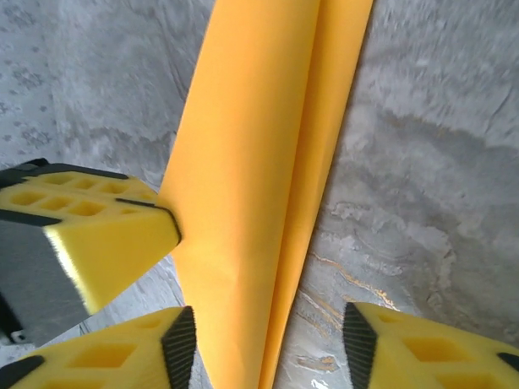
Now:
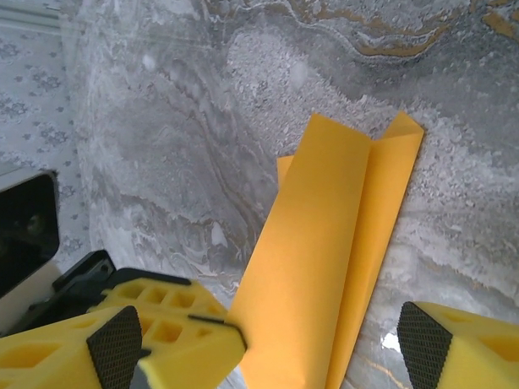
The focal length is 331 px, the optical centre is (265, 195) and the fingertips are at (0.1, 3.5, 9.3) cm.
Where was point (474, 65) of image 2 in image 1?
out of view
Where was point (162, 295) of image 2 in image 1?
[92, 184]
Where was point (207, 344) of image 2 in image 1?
[129, 220]
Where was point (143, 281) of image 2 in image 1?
[73, 173]
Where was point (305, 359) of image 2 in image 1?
[244, 253]
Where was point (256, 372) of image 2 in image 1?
[190, 269]
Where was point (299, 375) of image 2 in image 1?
[237, 271]
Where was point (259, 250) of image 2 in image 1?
[188, 112]
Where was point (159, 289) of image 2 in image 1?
[89, 180]
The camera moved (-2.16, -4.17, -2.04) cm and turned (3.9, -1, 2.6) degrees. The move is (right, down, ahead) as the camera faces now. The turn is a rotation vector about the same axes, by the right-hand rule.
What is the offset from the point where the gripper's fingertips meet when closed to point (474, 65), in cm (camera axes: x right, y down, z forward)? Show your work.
In image 1: out of view, so can't triangulate
Depth ≈ 9.8 cm
Right of the camera = (x − centre x) × depth ÷ focal length = (474 − 265) × 9.8 ÷ 331 = 6.2 cm
Down from the camera = (y − centre y) × depth ÷ focal length = (65 − 195) × 9.8 ÷ 331 = -3.8 cm
From the fingertips = (right, down, depth) − fingertips = (6.2, -3.8, 9.8) − (0.1, 3.5, 9.3) = (6.1, -7.3, 0.5) cm
Between the fingers? no
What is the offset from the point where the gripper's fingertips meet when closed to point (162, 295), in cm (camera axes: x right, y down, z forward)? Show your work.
In image 1: (92, 184)
Lens distortion: small
Without the rotation = (92, 184) rotated by (-3.9, 1, -2.6) degrees = (99, 214)
Disparity in y = 214 − 295 = -81 px
Pixels from centre = 214 − 195 = 19 px
Depth = (focal length × move down − pixels from centre × move ahead) ÷ disparity = (331 × (-4.17) − 19 × (-2.04)) ÷ (-81) = (-1380.27 − (-38.76)) ÷ (-81) = -1341.51 ÷ (-81) = 16.6 cm
Right of the camera = (x − centre x) × depth ÷ focal length = (162 − 265) × 16.6 ÷ 331 = -5.2 cm
Down from the camera = (y − centre y) × depth ÷ focal length = (295 − 195) × 16.6 ÷ 331 = 5.0 cm
From the fingertips = (right, down, depth) − fingertips = (-5.2, 5.0, 16.6) − (0.1, 3.5, 9.3) = (-5.3, 1.5, 7.3) cm
Between the fingers? no
